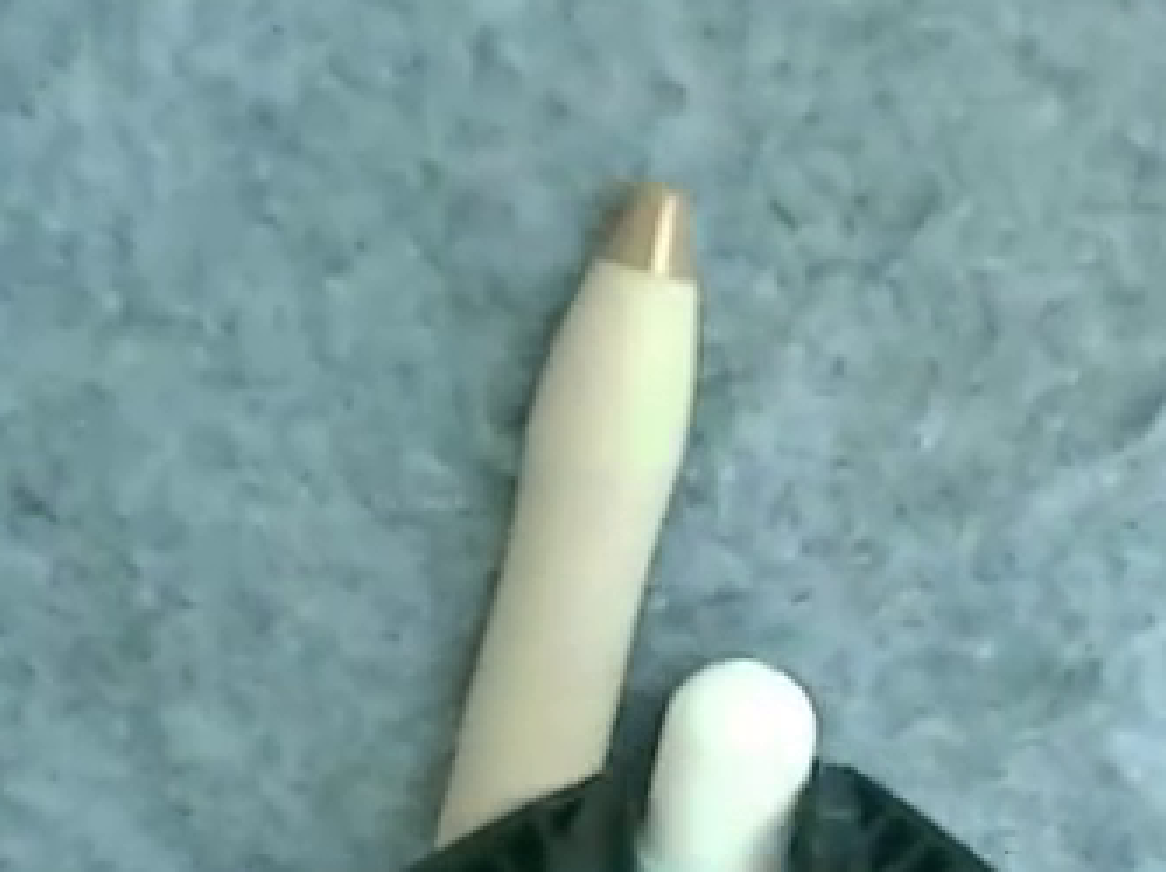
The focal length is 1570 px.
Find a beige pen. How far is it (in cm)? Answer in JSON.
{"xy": [593, 488], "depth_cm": 10.8}
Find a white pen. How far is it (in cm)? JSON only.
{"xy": [716, 751], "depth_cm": 11.5}
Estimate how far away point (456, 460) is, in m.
0.113
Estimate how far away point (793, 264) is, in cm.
11.0
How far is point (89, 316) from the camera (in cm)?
11.0
